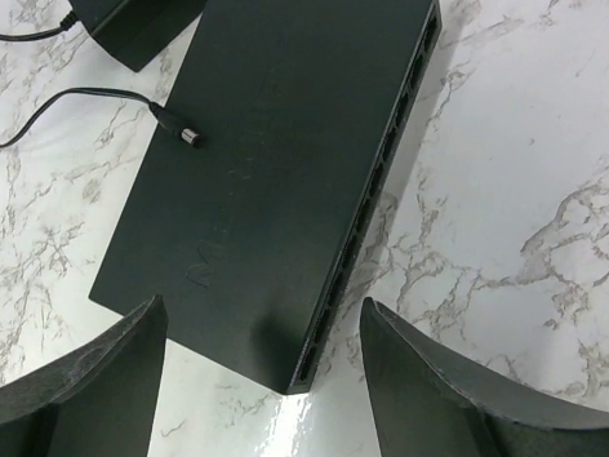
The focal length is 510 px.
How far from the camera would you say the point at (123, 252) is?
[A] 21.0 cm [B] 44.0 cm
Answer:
[A]
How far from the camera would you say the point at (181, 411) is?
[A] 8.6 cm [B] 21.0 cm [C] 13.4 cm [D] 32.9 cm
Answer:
[B]
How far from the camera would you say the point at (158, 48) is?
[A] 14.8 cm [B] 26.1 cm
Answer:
[B]
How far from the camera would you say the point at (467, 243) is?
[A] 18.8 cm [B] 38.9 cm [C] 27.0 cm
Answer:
[A]
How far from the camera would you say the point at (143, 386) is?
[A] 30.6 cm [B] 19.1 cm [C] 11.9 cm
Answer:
[C]
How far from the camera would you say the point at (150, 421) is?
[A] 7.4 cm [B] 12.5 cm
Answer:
[B]
